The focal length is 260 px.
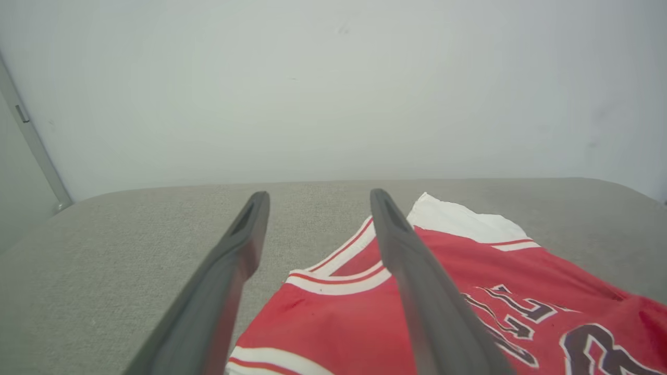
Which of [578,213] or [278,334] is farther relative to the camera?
[578,213]

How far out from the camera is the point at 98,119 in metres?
0.52

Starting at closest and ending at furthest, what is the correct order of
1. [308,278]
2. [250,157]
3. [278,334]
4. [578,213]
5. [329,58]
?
[278,334]
[308,278]
[578,213]
[329,58]
[250,157]

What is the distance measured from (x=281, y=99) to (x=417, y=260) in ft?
1.72

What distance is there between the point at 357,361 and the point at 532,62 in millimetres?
708

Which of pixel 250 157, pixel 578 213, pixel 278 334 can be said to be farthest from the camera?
pixel 250 157

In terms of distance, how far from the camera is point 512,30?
0.53 m

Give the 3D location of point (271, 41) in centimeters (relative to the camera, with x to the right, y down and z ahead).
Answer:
(-11.6, -26.8, 48.9)

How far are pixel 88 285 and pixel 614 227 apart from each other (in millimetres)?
669

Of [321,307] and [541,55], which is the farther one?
[541,55]

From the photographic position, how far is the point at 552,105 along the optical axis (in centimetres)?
62.3

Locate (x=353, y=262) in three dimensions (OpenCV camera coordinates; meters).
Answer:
(0.023, 0.088, 0.275)

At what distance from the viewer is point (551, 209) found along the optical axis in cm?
39.0

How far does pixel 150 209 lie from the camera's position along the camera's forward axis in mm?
368

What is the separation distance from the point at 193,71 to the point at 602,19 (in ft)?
2.98

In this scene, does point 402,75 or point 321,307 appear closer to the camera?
point 321,307

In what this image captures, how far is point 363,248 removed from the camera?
0.29 metres

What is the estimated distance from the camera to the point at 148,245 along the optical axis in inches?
11.66

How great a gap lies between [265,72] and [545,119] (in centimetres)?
69.6

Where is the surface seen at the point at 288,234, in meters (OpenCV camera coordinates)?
(-0.054, 0.067, 0.317)

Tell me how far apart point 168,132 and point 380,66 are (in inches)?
18.66

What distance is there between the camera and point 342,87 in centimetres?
54.2

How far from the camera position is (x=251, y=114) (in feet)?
1.80
